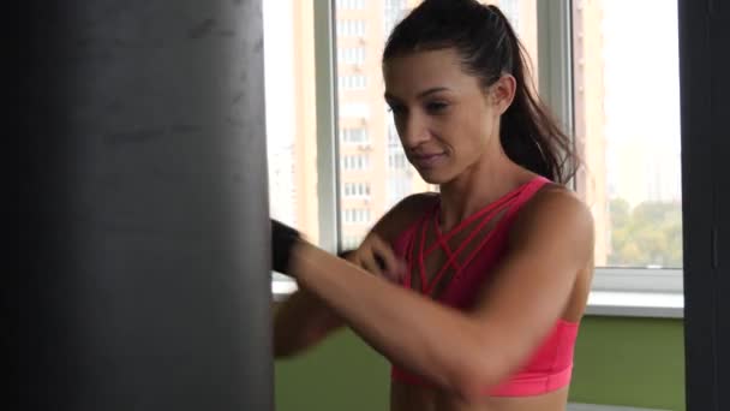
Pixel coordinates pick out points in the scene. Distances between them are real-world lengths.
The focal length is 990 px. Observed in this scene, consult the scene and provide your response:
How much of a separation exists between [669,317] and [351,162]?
1358mm

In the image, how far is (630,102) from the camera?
2.98 meters

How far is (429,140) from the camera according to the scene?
50.6 inches

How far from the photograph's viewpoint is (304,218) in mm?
3621

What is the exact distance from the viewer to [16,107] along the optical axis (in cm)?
34

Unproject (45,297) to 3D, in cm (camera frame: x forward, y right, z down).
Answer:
(34, -11, 3)

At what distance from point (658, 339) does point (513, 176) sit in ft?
4.52

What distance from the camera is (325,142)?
3.55m

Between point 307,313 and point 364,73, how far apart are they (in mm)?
2300

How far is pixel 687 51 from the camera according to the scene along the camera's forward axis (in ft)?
1.00

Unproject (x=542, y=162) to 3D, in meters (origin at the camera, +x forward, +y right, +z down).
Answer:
(1.52, 0.27, -0.07)

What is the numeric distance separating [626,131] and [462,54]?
1.78 m

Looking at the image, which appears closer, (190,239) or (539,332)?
(190,239)

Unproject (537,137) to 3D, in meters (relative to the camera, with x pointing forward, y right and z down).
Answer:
(1.51, 0.26, -0.10)

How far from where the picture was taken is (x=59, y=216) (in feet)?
1.13

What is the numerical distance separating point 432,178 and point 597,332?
1526 millimetres

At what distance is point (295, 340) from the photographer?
4.36 feet

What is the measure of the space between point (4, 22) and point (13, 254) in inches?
3.2

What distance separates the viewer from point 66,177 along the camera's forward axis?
34 centimetres

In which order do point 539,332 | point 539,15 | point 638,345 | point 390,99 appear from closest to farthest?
point 539,332 < point 390,99 < point 638,345 < point 539,15

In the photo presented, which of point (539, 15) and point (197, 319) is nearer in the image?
point (197, 319)

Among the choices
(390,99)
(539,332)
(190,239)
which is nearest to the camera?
(190,239)
